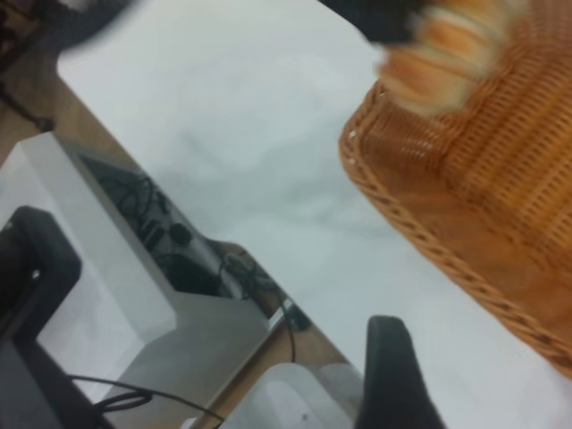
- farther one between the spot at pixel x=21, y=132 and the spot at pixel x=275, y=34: spot at pixel x=21, y=132
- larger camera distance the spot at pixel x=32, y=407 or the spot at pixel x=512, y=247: spot at pixel x=32, y=407
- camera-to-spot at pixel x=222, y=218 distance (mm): 548
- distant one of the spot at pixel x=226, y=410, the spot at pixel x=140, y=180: spot at pixel x=140, y=180
